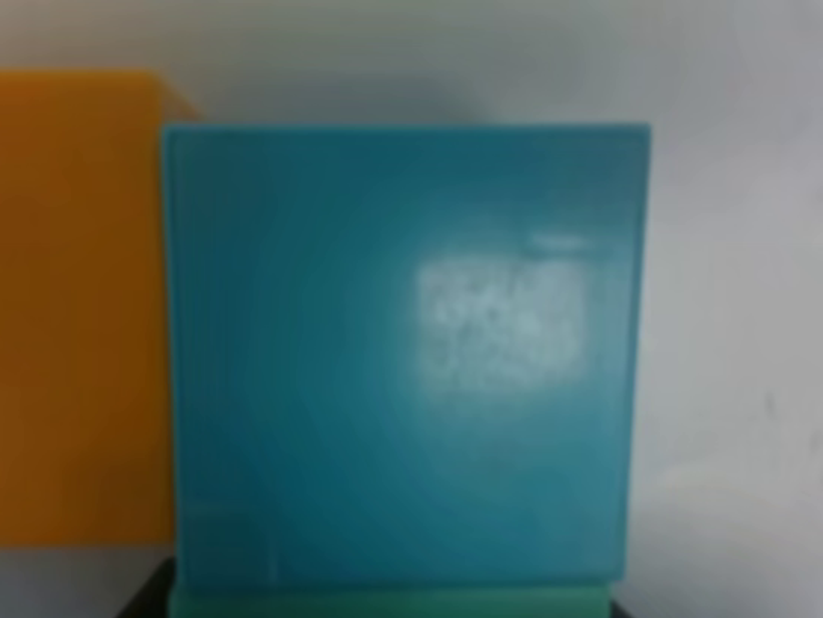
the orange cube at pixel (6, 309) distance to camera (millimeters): 83
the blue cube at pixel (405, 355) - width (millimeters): 41
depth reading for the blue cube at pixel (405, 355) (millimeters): 82
